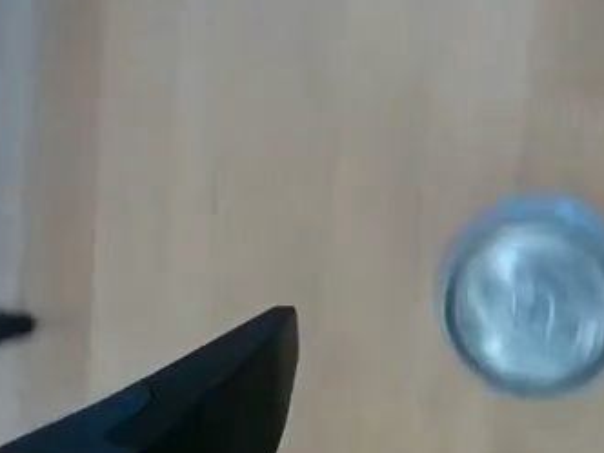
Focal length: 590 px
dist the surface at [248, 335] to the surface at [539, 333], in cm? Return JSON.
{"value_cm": 21.9}

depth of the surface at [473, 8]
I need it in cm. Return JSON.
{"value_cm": 27.2}

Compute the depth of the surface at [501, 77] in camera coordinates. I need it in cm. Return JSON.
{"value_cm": 27.0}

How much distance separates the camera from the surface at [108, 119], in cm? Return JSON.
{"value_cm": 35.3}

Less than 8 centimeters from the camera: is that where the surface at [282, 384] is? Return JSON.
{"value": false}

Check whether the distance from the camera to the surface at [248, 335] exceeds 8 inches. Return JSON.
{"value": false}

